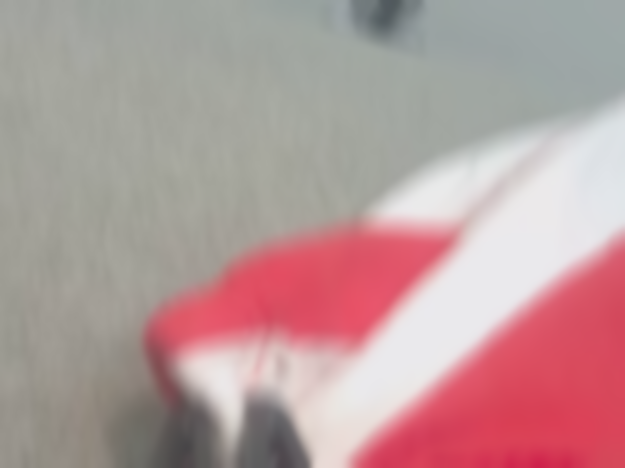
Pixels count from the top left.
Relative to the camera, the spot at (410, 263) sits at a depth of 165 mm.
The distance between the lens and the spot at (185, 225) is 166 mm.
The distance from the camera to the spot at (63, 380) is 121 mm.
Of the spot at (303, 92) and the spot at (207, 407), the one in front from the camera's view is the spot at (207, 407).
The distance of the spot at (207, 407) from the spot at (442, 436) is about 52 mm.
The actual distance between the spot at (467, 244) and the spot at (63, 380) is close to 103 mm.
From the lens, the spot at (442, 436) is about 131 mm away.
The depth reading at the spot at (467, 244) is 180 mm.
